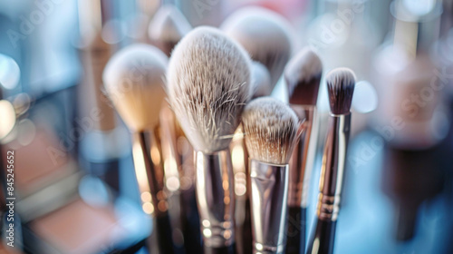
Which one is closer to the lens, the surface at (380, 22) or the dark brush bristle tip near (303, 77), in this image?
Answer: The dark brush bristle tip near (303, 77), by the look of it.
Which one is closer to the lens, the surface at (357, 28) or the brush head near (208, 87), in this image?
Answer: The brush head near (208, 87), by the look of it.
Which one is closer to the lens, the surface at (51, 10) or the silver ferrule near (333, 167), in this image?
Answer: The silver ferrule near (333, 167), by the look of it.
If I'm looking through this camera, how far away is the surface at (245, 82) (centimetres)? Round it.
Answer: Its depth is about 24cm.
